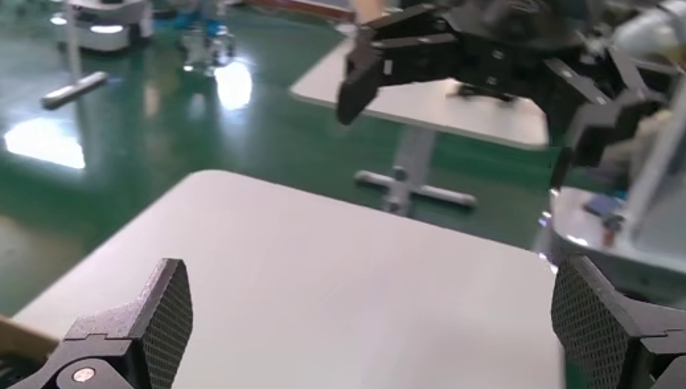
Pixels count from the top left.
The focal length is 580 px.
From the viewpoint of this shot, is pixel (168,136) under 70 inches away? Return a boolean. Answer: false
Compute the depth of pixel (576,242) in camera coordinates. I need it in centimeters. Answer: 174.1 centimeters
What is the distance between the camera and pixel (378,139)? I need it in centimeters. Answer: 305.4 centimeters
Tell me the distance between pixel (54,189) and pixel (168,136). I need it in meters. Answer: 0.678 meters
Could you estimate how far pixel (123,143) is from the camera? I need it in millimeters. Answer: 2702 millimeters
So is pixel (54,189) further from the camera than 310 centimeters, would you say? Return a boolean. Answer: false
